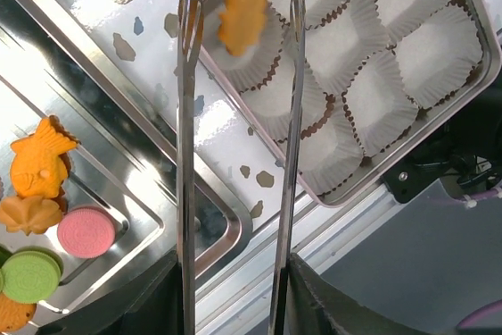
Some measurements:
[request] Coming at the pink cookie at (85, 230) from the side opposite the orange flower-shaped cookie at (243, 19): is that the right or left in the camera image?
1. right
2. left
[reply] 2.
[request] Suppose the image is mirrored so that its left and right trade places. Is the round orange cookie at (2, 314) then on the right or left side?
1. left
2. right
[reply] 2.
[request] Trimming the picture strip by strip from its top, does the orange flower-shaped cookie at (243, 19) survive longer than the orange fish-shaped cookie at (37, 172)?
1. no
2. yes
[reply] 1.
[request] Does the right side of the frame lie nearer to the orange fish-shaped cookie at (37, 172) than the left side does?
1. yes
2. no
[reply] 2.
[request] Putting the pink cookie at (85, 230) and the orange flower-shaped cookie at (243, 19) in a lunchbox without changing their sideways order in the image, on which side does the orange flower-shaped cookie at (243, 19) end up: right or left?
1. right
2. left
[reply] 1.
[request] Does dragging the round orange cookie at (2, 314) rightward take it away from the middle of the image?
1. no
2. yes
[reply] 1.
